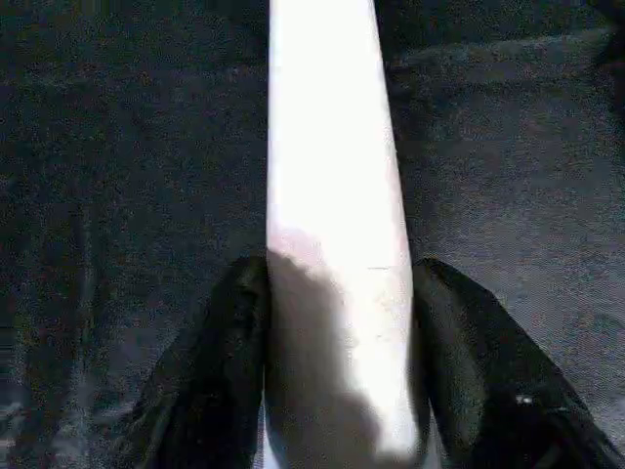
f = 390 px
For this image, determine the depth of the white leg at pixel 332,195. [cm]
Approximately 9.4 centimeters

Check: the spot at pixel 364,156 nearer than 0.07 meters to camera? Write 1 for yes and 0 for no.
0

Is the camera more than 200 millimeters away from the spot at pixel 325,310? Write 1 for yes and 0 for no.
0

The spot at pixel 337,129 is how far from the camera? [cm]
Approximately 10.0 centimeters

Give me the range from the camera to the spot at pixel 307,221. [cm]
Approximately 9.4 centimeters

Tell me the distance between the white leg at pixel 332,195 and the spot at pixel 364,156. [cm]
Approximately 1.4 centimeters

